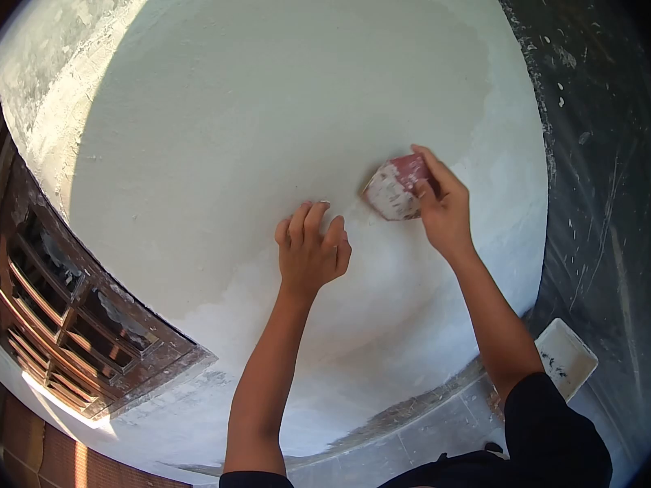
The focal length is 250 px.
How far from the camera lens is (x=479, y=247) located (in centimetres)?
47.3

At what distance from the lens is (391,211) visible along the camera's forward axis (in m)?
0.341

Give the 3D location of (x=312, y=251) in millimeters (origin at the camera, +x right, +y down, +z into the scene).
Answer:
(-17, 9, 324)

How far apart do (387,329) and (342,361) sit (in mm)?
130

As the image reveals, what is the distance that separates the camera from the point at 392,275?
44.3 centimetres

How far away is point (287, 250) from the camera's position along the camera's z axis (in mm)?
333

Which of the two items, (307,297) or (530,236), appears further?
(530,236)

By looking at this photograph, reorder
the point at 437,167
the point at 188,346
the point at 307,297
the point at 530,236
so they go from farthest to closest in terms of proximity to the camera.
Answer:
the point at 530,236
the point at 188,346
the point at 307,297
the point at 437,167

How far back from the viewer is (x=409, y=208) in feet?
1.090

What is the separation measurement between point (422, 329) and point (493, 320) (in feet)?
1.061

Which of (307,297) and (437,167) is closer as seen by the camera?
(437,167)

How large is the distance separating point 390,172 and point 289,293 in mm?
210

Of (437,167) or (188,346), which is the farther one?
(188,346)

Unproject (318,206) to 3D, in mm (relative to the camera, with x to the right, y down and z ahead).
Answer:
(-9, -45, 302)

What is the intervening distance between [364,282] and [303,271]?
0.143 metres

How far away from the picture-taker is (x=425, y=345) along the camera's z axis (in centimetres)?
61.1

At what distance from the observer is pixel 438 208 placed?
26.1cm

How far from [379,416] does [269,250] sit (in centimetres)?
89.3

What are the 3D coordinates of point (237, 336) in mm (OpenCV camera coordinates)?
(-166, 175, 429)

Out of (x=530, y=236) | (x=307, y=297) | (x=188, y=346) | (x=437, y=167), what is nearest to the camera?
(x=437, y=167)

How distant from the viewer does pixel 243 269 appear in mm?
362

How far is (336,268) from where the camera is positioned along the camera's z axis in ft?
1.154

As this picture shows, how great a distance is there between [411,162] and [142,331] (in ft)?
1.946
